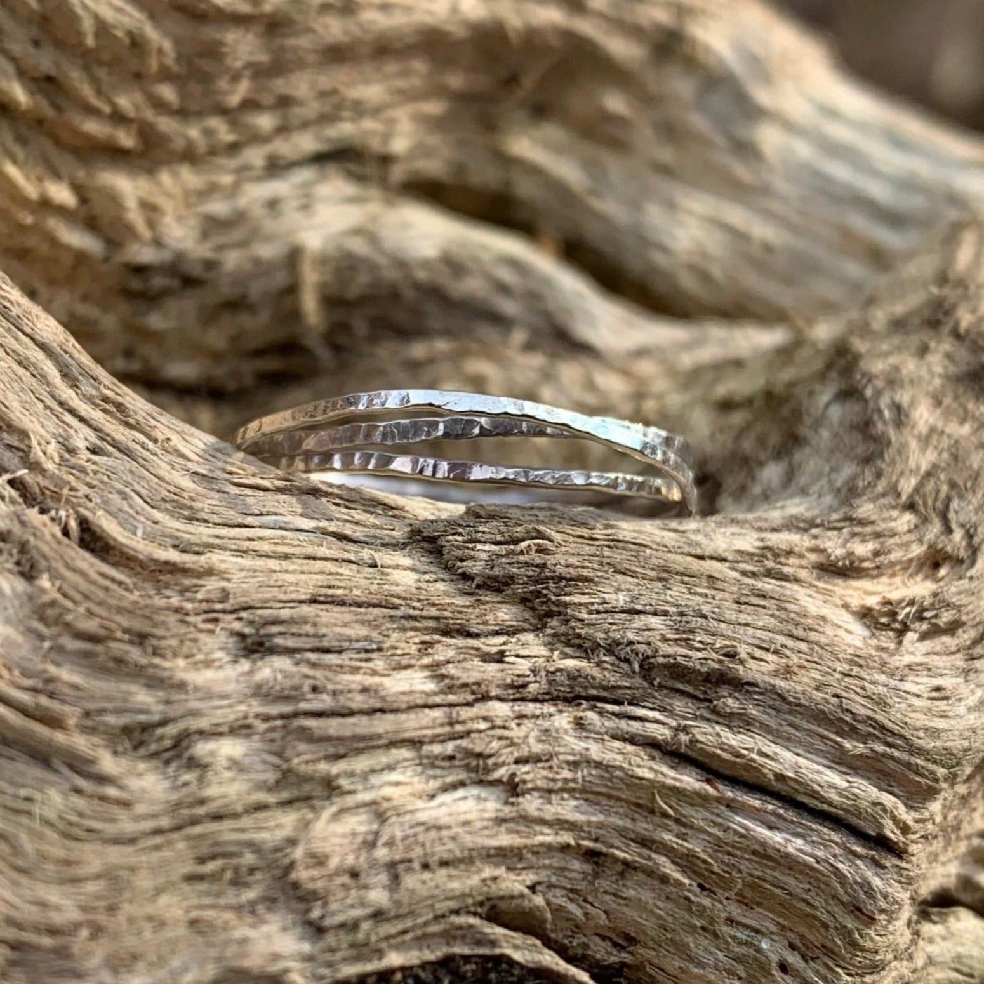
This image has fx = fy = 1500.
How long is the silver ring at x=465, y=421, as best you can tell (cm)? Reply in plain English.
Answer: At its longest, the silver ring at x=465, y=421 measures roughly 2.0 centimetres.
